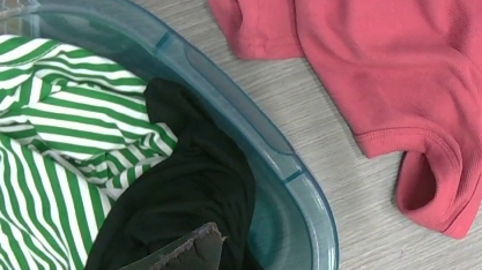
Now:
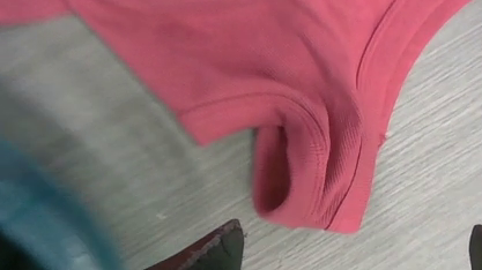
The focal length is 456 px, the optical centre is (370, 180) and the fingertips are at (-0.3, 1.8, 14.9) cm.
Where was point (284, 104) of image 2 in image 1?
[432, 137]
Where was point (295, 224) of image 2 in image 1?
[426, 223]
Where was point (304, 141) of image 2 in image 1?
[444, 164]
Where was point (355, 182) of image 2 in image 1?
[472, 200]
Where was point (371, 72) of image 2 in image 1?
out of view
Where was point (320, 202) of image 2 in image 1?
[449, 209]
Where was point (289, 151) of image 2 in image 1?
[435, 169]
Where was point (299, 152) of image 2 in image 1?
[442, 171]
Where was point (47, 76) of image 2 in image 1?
[274, 94]
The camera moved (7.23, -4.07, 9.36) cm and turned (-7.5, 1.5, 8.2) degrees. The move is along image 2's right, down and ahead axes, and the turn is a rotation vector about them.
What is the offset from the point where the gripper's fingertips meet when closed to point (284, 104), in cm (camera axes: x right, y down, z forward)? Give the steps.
In image 1: (432, 137)
Lens distortion: small
Corrected for the turn = (432, 137) rotated by (7.5, -1.5, -8.2) degrees = (410, 68)
Disparity in x = 410 - 284 = 126 px
Pixels from centre = 410 - 370 = 40 px
Depth = (focal length * move right - pixels from centre * move ahead) / disparity = (456 * 7.23 - 40 * 9.36) / 126 = (3296.88 - 374.4) / 126 = 2922.48 / 126 = 23.2 cm
Right of the camera = (x - centre x) * depth / focal length = (284 - 370) * 23.2 / 456 = -4.4 cm
Down from the camera = (y - centre y) * depth / focal length = (104 - 180) * 23.2 / 456 = -3.9 cm
From the fingertips = (right, down, depth) - fingertips = (-4.4, -3.9, 23.2) - (-0.3, 1.8, 14.9) = (-4.1, -5.7, 8.3) cm
Would closing now pinch that exact spot? no
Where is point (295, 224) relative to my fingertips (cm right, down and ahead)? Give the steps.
In image 1: (426, 223)
Lens distortion: small
Corrected for the turn = (426, 223) rotated by (7.5, -1.5, -8.2) degrees = (415, 156)
Disparity in x = 415 - 295 = 120 px
Pixels from centre = 415 - 370 = 45 px
Depth = (focal length * move right - pixels from centre * move ahead) / disparity = (456 * 7.23 - 45 * 9.36) / 120 = (3296.88 - 421.2) / 120 = 2875.68 / 120 = 24.0 cm
Right of the camera = (x - centre x) * depth / focal length = (295 - 370) * 24.0 / 456 = -3.9 cm
Down from the camera = (y - centre y) * depth / focal length = (224 - 180) * 24.0 / 456 = 2.3 cm
From the fingertips = (right, down, depth) - fingertips = (-3.9, 2.3, 24.0) - (-0.3, 1.8, 14.9) = (-3.6, 0.5, 9.1) cm
Would closing now pinch that exact spot? no
